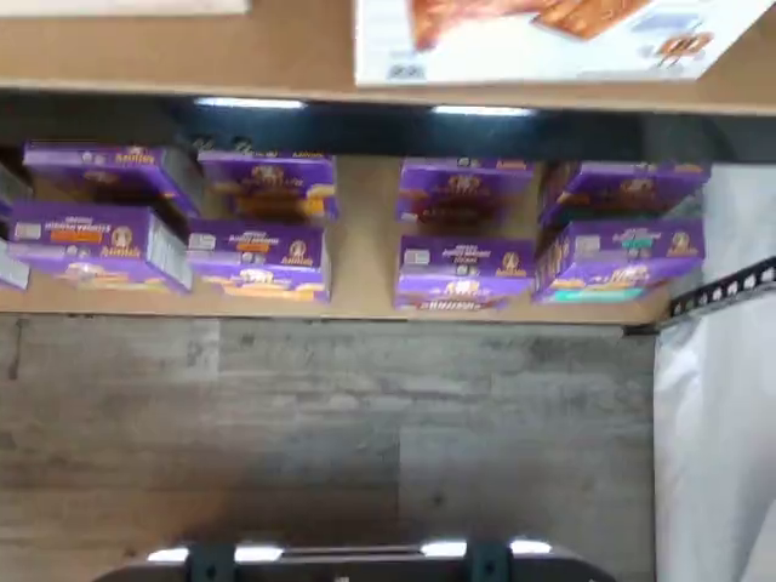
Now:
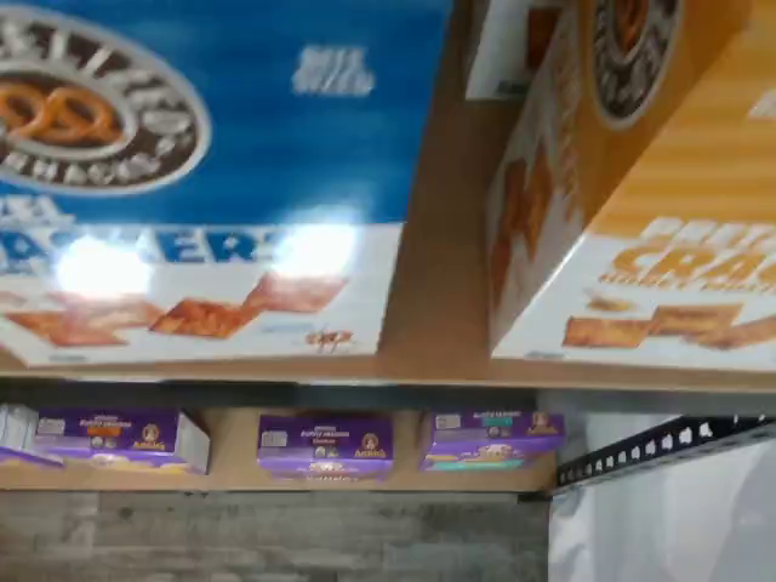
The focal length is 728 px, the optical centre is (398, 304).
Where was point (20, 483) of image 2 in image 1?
[150, 307]
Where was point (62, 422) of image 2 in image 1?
[213, 238]
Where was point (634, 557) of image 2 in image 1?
[741, 385]
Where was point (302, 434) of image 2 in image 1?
[444, 253]
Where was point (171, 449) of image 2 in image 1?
[318, 264]
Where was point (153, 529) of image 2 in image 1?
[274, 355]
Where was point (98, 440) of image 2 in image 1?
[248, 255]
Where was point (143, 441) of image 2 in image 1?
[291, 257]
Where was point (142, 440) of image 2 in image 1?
[290, 256]
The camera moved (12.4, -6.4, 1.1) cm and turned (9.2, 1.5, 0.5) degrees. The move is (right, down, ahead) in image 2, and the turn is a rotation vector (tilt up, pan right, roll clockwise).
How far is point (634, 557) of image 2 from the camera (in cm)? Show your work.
In image 1: (741, 385)
Lens distortion: small
Corrected for the turn = (741, 385) rotated by (-9.2, -1.5, -0.5) degrees = (729, 502)
Disparity in x = 729 − 634 = 95 px
Pixels from centre = 729 − 398 = 331 px
Depth = (focal length × move right − pixels from centre × move ahead) ÷ disparity = (728 × 12.4 − 331 × 1.1) ÷ 95 = (9027.2 − 364.1) ÷ 95 = 8663.1 ÷ 95 = 91.2 cm
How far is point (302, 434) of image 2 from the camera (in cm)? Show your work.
In image 1: (444, 253)
Lens distortion: small
Corrected for the turn = (444, 253) rotated by (-9.2, -1.5, -0.5) degrees = (425, 370)
Disparity in x = 425 − 302 = 123 px
Pixels from centre = 425 − 398 = 27 px
Depth = (focal length × move right − pixels from centre × move ahead) ÷ disparity = (728 × 12.4 − 27 × 1.1) ÷ 123 = (9027.2 − 29.7) ÷ 123 = 8997.5 ÷ 123 = 73.2 cm
